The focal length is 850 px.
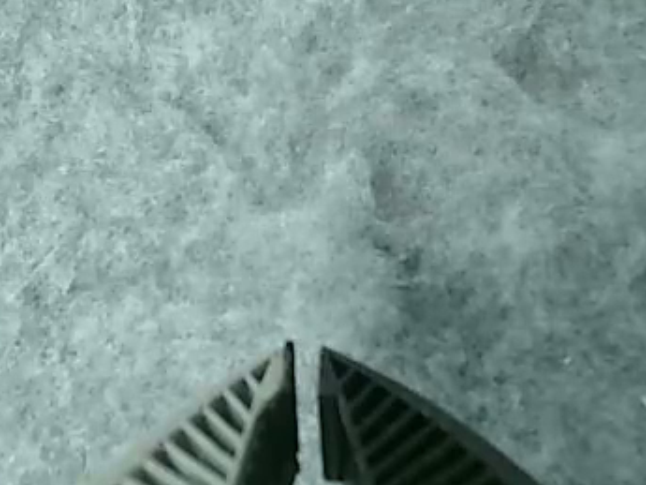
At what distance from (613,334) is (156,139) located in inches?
3.48

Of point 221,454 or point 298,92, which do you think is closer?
point 221,454

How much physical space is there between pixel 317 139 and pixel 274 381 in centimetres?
4.8

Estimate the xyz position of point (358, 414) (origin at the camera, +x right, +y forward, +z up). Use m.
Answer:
(0.005, 0.115, -0.023)

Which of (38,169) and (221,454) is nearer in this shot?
(221,454)

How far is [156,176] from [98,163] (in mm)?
13

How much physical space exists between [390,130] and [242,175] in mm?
28

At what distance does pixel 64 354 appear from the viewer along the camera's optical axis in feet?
0.536

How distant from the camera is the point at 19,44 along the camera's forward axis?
17.5cm

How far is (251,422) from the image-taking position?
110 mm

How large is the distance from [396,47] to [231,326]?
0.187 ft

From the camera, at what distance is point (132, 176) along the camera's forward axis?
0.528 ft

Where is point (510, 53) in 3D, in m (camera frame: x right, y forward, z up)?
(0.031, 0.141, 0.032)

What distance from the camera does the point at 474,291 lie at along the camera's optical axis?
0.457 feet

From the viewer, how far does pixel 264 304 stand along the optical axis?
0.151 meters

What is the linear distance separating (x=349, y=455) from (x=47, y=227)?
8.5 centimetres

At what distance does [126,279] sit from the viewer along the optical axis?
160mm

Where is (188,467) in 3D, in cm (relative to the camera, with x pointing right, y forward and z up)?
(-1.6, 10.2, -2.7)

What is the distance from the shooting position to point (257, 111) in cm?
15.1

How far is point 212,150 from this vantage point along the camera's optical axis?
15.7 centimetres
